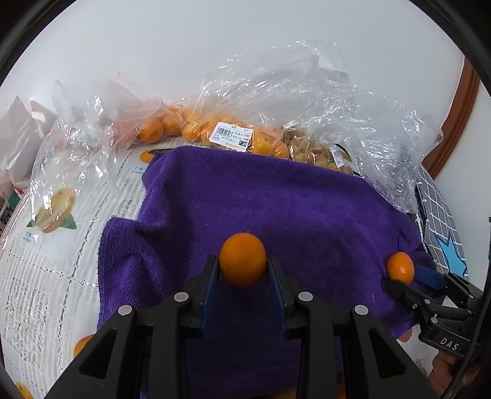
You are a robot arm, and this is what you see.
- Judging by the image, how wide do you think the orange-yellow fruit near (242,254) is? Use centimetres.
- 3.0 cm
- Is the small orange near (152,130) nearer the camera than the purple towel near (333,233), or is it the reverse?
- the purple towel
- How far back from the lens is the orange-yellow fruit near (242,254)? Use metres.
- 0.111 m
